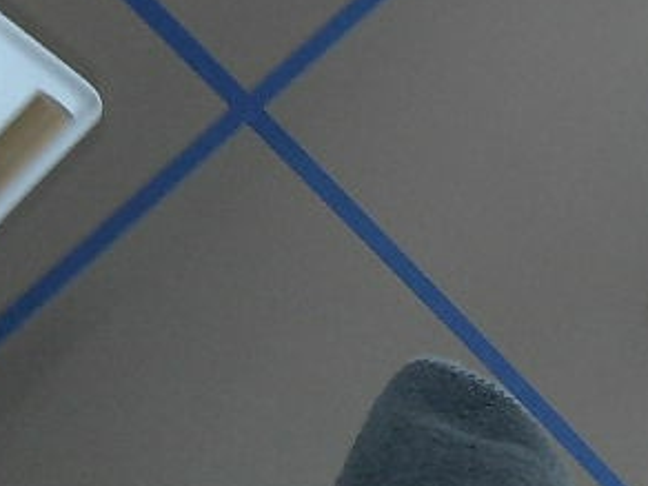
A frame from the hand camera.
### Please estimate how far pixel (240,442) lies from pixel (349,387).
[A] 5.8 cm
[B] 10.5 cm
[A] 5.8 cm

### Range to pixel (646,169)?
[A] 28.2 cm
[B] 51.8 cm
[B] 51.8 cm

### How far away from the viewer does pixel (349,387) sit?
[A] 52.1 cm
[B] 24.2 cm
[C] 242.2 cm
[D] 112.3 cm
[A] 52.1 cm

